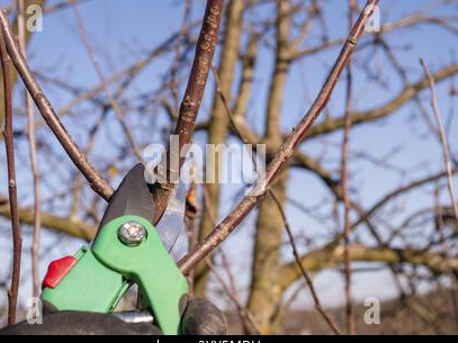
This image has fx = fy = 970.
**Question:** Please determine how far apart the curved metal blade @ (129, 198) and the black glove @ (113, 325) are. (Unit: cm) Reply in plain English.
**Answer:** The 3D distance between the curved metal blade @ (129, 198) and the black glove @ (113, 325) comes to 9.7 centimeters.

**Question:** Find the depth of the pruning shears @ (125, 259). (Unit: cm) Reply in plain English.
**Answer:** Along the camera's viewing axis, the pruning shears @ (125, 259) is 52.9 centimeters out.

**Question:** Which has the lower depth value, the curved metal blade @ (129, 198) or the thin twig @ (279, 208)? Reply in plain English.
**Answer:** In the comparison between the curved metal blade @ (129, 198) and the thin twig @ (279, 208), the closer to the camera is the curved metal blade.

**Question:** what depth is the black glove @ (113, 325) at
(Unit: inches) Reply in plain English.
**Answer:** In camera coordinates, the black glove @ (113, 325) has a depth of 18.7 inches.

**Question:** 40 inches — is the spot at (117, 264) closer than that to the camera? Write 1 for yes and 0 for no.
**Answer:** 1

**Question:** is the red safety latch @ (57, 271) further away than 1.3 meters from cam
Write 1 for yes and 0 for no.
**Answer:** 0

